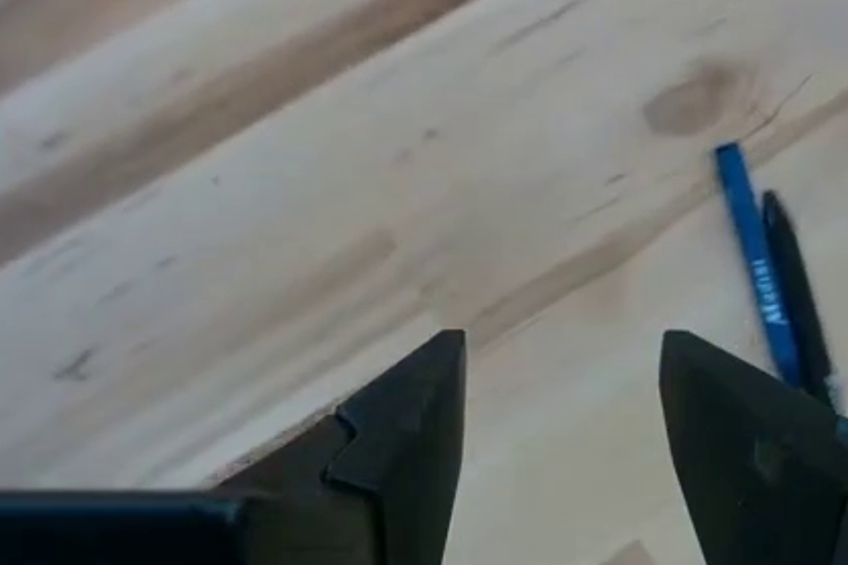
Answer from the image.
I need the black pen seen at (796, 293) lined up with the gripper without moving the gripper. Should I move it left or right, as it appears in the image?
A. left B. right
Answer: A
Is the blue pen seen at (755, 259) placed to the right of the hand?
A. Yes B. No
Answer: A
